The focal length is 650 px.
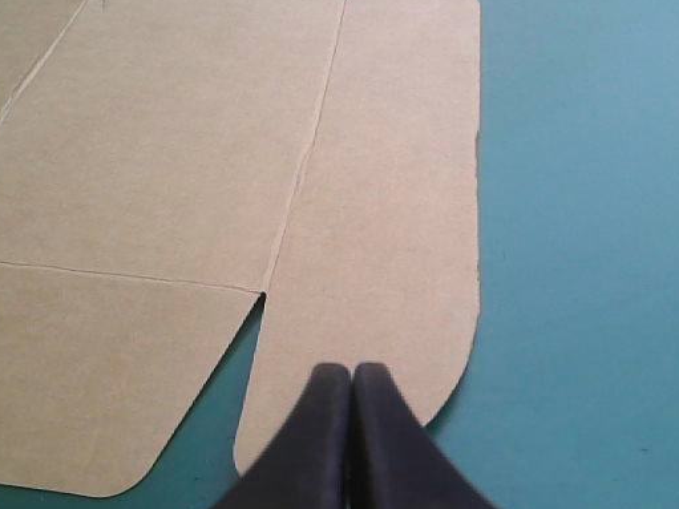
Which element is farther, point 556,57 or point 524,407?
point 556,57

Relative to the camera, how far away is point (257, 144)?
37.0 centimetres

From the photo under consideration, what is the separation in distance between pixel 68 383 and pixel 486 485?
17.6 cm

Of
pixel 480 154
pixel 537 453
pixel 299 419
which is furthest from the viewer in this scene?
pixel 480 154

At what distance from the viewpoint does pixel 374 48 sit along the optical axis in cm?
42.3

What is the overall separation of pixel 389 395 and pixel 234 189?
0.258m

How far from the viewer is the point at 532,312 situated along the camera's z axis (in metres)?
0.302

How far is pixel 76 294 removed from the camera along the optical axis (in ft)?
1.011

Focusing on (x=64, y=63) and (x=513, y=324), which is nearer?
(x=513, y=324)

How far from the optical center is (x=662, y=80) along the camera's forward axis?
40.1 cm

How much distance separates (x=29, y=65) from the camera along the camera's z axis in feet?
1.350

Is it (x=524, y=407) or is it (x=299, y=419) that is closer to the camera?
(x=299, y=419)

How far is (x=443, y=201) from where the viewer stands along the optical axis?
0.344 m

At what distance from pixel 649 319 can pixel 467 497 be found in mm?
253

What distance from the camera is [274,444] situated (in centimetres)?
8.9

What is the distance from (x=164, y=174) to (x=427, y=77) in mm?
171

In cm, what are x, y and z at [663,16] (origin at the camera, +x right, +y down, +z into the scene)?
(21.9, -16.1, 44.3)

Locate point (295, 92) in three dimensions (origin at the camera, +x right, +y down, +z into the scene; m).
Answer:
(-0.027, -0.099, 0.398)

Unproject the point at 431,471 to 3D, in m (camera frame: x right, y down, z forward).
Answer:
(0.012, 0.027, 0.084)

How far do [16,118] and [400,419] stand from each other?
36.0cm

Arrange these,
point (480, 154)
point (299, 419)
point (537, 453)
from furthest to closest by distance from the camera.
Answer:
1. point (480, 154)
2. point (537, 453)
3. point (299, 419)

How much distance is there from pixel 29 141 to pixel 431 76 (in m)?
0.238

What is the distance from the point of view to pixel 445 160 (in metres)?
0.362
